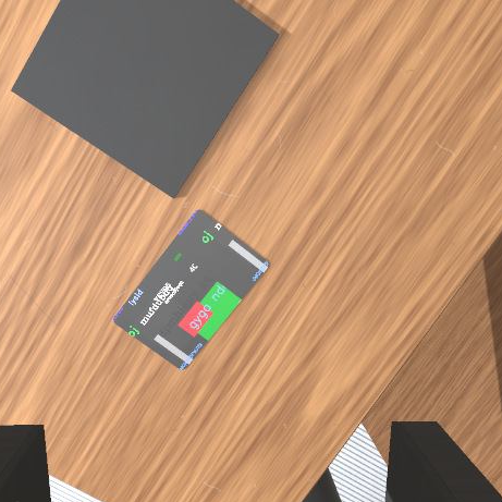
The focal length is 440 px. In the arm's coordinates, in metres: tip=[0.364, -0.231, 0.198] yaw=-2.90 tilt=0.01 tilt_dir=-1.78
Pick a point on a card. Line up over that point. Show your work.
Card: at (191, 290)
Spot straight below the gripper: (215, 285)
Gap right in the picture ~ -0.014 m
Gap up in the picture ~ -0.004 m
Picture right, in the arm's axes = (cos(yaw), sin(yaw)) = (cos(-2.90), sin(-2.90)) = (-0.971, -0.239)
Picture up, in the arm's axes = (-sin(yaw), cos(yaw)) = (0.239, -0.971)
Move = gap right * picture right + gap up * picture up = -0.014 * (-0.971, -0.239) + (-0.004) * (0.239, -0.971) = (0.013, 0.007) m
New position = tip + move = (0.364, -0.231) + (0.013, 0.007) = (0.377, -0.224) m
Length of the move = sqrt(0.013**2 + 0.007**2) = 0.015 m
Lined up already (within 0.02 m)? 0.015 < 0.02, so yes
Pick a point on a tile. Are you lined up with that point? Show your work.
Tile: at (145, 77)
Spot straight below the gripper: (215, 285)
Gap right in the picture ~ -0.037 m
Gap up in the picture ~ 0.115 m
Picture right, in the arm's axes = (cos(yaw), sin(yaw)) = (cos(-2.90), sin(-2.90)) = (-0.971, -0.239)
Picture up, in the arm's axes = (-sin(yaw), cos(yaw)) = (0.239, -0.971)
Move = gap right * picture right + gap up * picture up = -0.037 * (-0.971, -0.239) + 0.115 * (0.239, -0.971) = (0.063, -0.103) m
New position = tip + move = (0.364, -0.231) + (0.063, -0.103) = (0.427, -0.334) m
Length of the move = sqrt(0.063**2 + (-0.103)**2) = 0.121 m
Lined up (within 0.02 m)? 0.121 >= 0.02, so no
